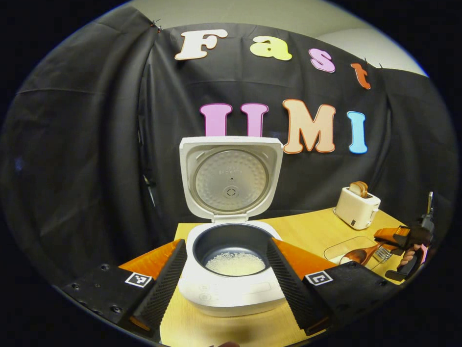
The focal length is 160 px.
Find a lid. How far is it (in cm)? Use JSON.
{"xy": [229, 163], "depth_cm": 33.6}
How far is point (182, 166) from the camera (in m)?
0.320
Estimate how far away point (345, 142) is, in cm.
66.5
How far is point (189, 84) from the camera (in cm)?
61.1
